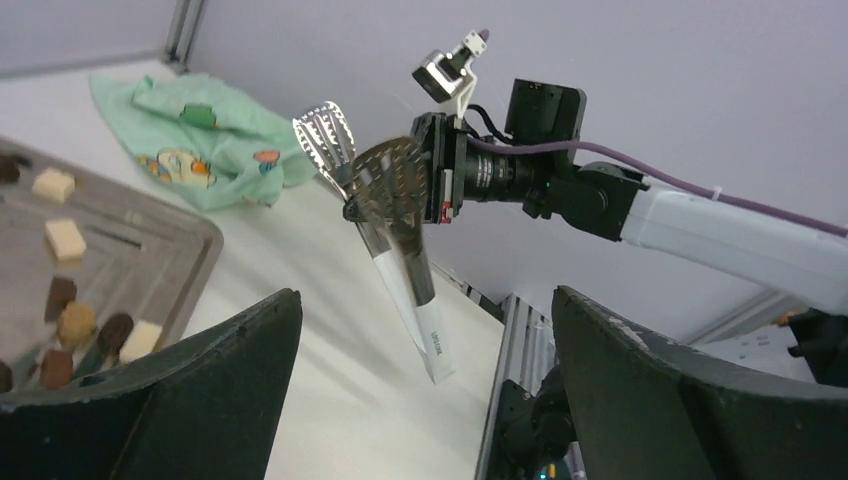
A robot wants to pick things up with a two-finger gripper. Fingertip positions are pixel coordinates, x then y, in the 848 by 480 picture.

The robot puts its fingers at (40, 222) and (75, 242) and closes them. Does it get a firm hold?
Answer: No

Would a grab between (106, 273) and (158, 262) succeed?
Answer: No

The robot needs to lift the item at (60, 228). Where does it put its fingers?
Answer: [[34, 249], [92, 240]]

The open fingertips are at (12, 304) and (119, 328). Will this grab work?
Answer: No

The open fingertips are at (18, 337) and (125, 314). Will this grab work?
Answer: No

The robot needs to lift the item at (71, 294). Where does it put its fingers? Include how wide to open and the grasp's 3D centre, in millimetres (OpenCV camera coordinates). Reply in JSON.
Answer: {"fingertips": [[34, 319], [102, 302]], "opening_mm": 46, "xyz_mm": [-308, 59, 366]}

